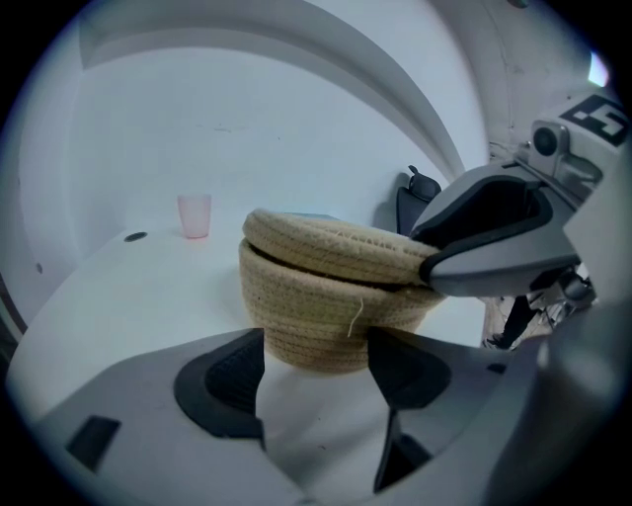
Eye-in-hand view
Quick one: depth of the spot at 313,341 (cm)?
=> 8.5 centimeters from the camera.
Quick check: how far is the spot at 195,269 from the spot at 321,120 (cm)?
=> Around 59.1 centimeters.
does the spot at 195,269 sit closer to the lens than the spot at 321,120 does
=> yep
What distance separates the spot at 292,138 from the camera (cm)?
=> About 42.2 centimeters from the camera.
